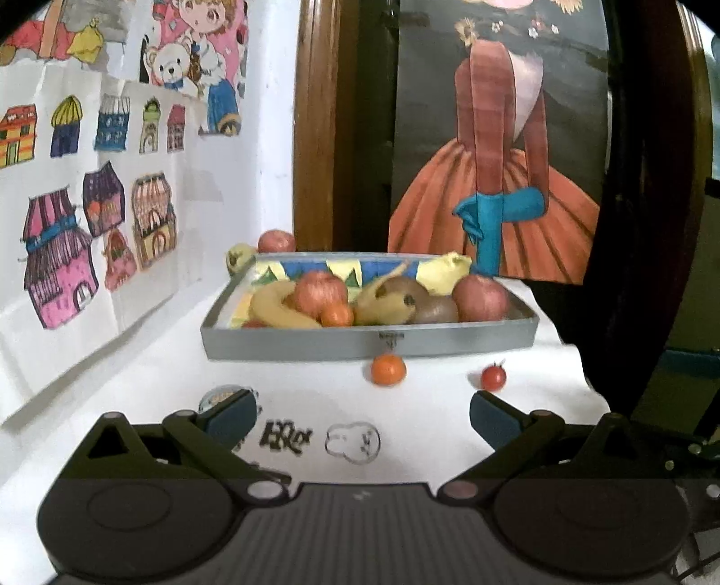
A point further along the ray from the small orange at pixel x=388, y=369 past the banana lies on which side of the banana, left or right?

left

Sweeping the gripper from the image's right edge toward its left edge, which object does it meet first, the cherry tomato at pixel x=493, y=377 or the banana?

the cherry tomato

